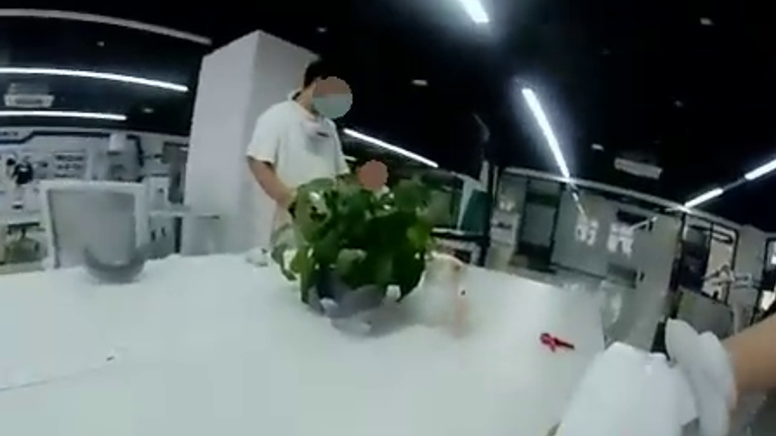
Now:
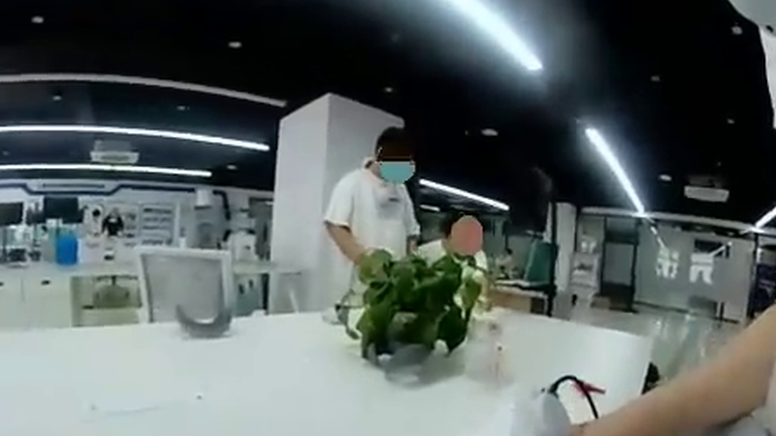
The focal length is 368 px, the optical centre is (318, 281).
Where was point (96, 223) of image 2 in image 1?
[8, 173]
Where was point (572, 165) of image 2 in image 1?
[501, 123]
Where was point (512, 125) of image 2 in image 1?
[445, 76]
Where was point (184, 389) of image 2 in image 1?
[91, 349]
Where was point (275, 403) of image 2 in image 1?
[206, 362]
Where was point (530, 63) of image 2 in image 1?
[477, 17]
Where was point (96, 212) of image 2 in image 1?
[9, 162]
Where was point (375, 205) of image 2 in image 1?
[303, 140]
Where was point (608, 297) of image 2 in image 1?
[527, 257]
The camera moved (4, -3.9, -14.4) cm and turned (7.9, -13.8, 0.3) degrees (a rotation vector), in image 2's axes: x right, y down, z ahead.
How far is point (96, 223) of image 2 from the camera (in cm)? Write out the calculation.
Same point in image 1: (8, 173)
Lens distortion: too large to triangulate
Estimated depth ≈ 424.6 cm
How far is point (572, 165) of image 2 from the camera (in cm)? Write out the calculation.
Same point in image 1: (501, 123)
Lens distortion: too large to triangulate
Estimated depth ≈ 374.6 cm
